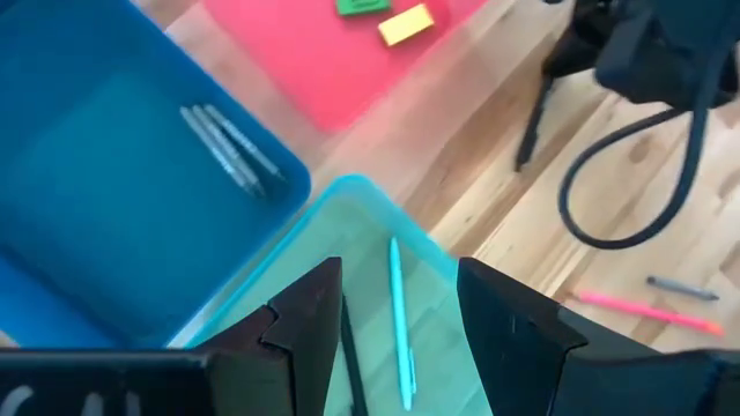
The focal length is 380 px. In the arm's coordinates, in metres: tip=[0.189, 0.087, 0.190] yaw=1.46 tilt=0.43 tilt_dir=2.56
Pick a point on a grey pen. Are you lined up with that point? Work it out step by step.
Grey pen: at (212, 110)
Where the gripper would land: (334, 243)
Offset right in the picture ≈ -0.095 m
Offset up in the picture ≈ 0.105 m
Picture right, in the arm's axes = (cos(yaw), sin(yaw)) = (cos(1.46), sin(1.46)) = (0.111, 0.994)
Picture up, in the arm's axes = (-sin(yaw), cos(yaw)) = (-0.994, 0.111)
Move = offset right × picture right + offset up × picture up = -0.095 × (0.111, 0.994) + 0.105 × (-0.994, 0.111) = (-0.115, -0.083) m
Goal = tip + move = (0.189, 0.087) + (-0.115, -0.083) = (0.074, 0.004) m
Distance to move = √((-0.115)² + (-0.083)²) = 0.142 m
Lined up (within 0.02 m)? 0.142 ≥ 0.02, so no
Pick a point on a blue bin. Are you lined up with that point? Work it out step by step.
Blue bin: at (134, 229)
Where the gripper would land: (334, 243)
Offset right in the picture ≈ -0.151 m
Offset up in the picture ≈ 0.013 m
Picture right, in the arm's axes = (cos(yaw), sin(yaw)) = (cos(1.46), sin(1.46)) = (0.111, 0.994)
Picture up, in the arm's axes = (-sin(yaw), cos(yaw)) = (-0.994, 0.111)
Move = offset right × picture right + offset up × picture up = -0.151 × (0.111, 0.994) + 0.013 × (-0.994, 0.111) = (-0.030, -0.149) m
Goal = tip + move = (0.189, 0.087) + (-0.030, -0.149) = (0.159, -0.062) m
Distance to move = √((-0.030)² + (-0.149)²) = 0.152 m
Lined up (within 0.02 m)? 0.152 ≥ 0.02, so no
